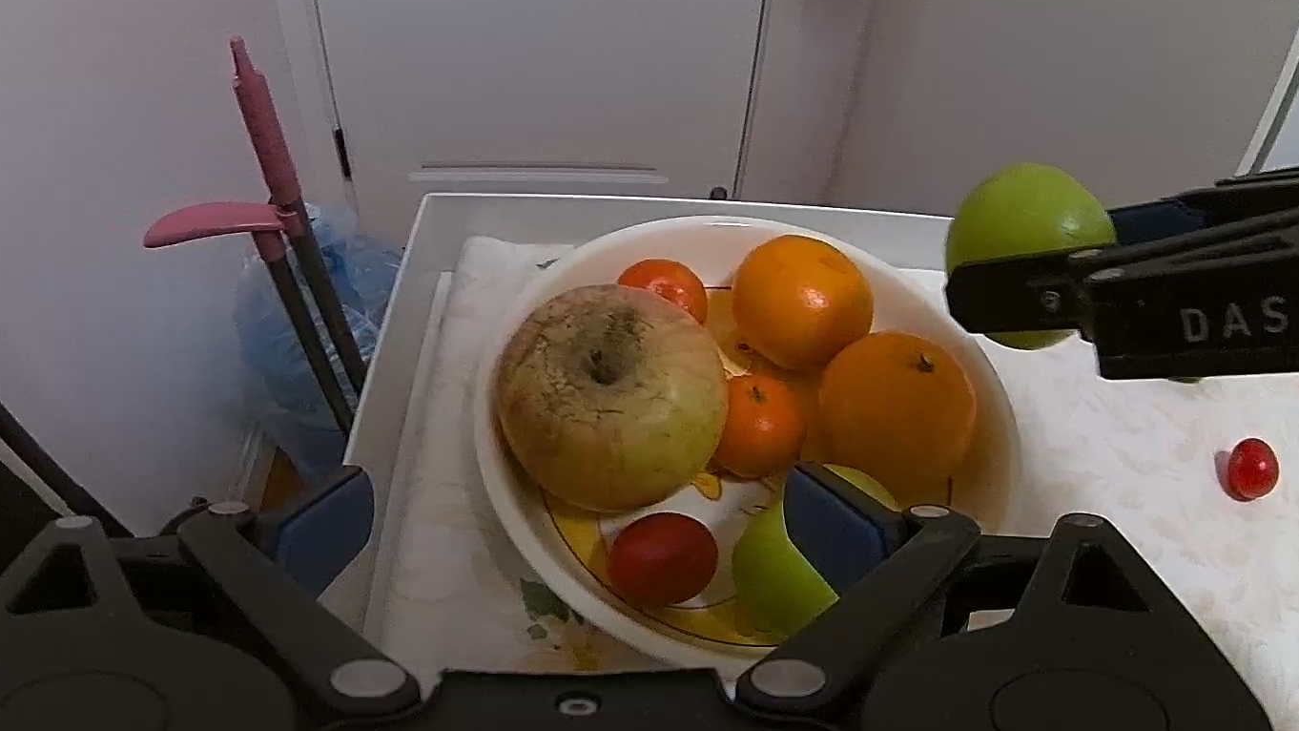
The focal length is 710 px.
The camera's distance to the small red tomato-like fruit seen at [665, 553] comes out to 19.9 cm.
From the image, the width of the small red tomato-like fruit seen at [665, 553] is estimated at 3.2 cm.
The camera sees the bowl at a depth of 19.4 cm.
